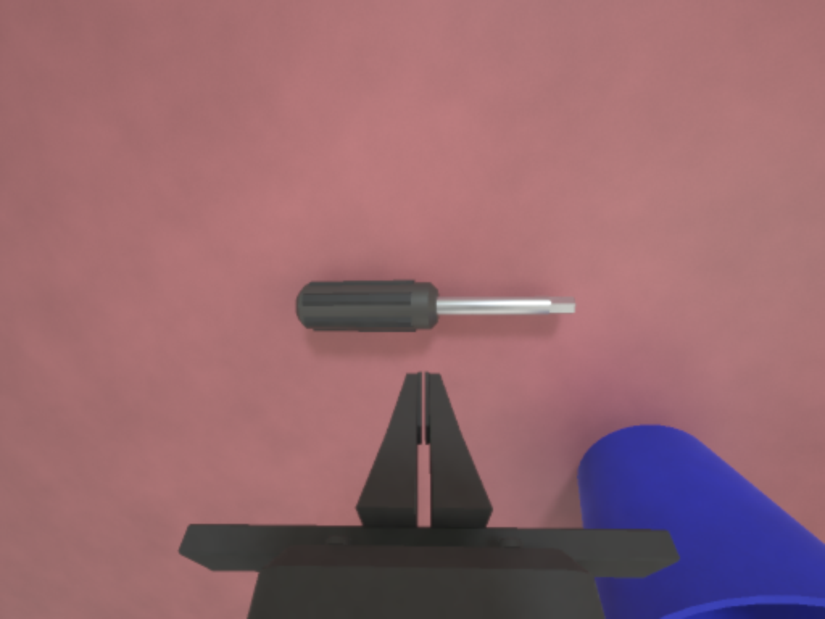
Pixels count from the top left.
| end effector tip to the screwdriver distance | 4 centimeters |
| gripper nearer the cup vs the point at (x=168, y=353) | The cup |
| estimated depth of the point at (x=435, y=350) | 18 centimeters |
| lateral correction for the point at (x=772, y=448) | Right |
